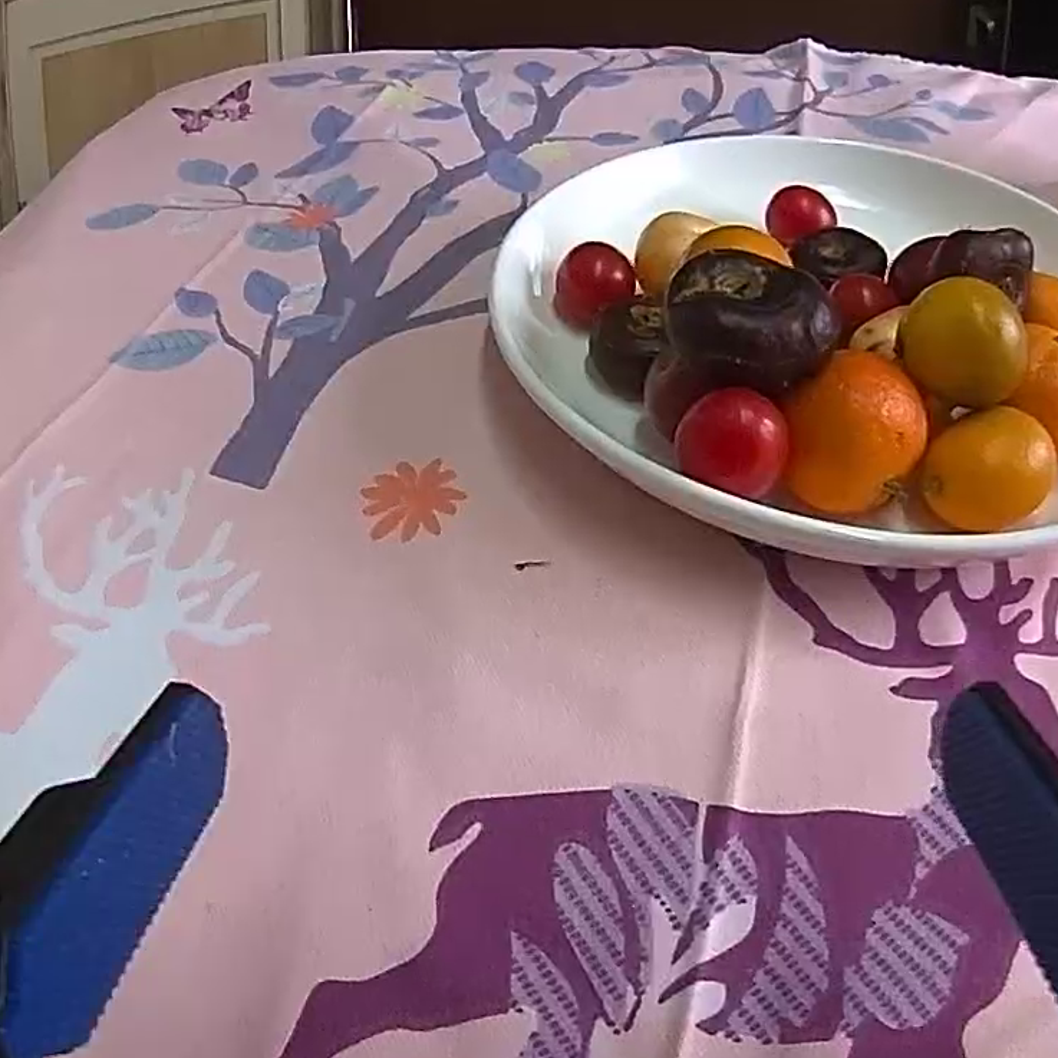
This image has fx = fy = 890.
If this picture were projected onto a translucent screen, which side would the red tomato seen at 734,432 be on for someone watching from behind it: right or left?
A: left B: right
A: left
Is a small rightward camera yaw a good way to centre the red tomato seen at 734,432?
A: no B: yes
B: yes
